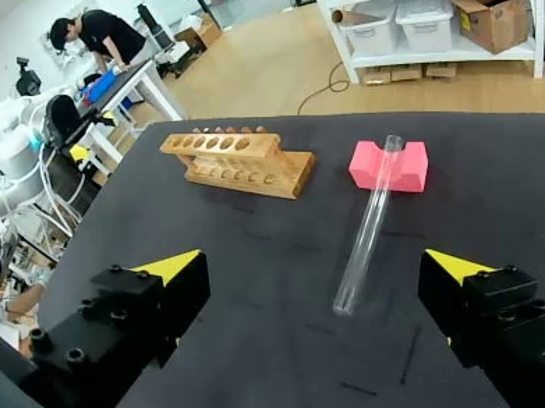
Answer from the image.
the spot at (512, 255) range from camera (mm): 204
pixel of the pink block: (411, 169)
scale position in the image: not in the image
the spot at (542, 167) observed depth (mm): 218
